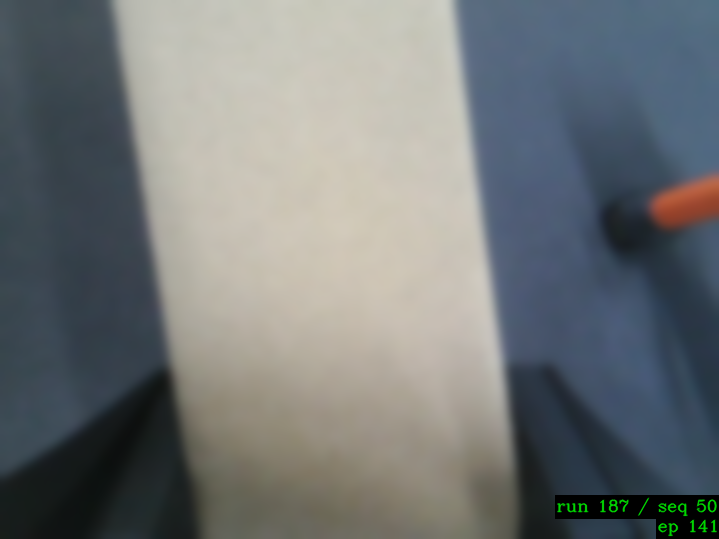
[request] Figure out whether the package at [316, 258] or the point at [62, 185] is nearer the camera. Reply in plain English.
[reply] The package at [316, 258] sits closer.
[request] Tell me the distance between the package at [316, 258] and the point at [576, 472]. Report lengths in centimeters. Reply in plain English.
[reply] They're about 4.3 centimetres apart.
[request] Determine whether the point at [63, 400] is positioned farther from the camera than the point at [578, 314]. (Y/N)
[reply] N
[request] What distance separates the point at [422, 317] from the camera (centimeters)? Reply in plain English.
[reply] The point at [422, 317] sits about 8.1 centimetres away.
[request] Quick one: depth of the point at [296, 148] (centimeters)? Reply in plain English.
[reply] 8.1 centimetres.
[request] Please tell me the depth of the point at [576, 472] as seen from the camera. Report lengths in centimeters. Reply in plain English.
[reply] Depth: 7.0 centimetres.
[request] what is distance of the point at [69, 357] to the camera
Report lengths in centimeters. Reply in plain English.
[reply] Close to 30.4 centimetres.
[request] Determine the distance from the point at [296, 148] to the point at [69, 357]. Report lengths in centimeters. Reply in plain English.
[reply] Around 27.5 centimetres, point to point.
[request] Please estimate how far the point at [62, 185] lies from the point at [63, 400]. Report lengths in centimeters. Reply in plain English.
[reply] Around 11.9 centimetres, point to point.
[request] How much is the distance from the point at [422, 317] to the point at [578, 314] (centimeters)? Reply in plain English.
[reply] About 41.1 centimetres.
